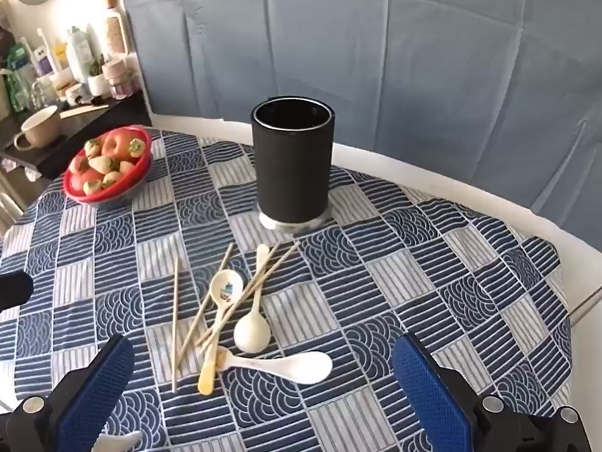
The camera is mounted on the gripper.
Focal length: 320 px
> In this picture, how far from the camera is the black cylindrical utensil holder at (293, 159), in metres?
0.375 m.
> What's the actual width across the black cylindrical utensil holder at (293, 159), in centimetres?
Approximately 10.2 cm.
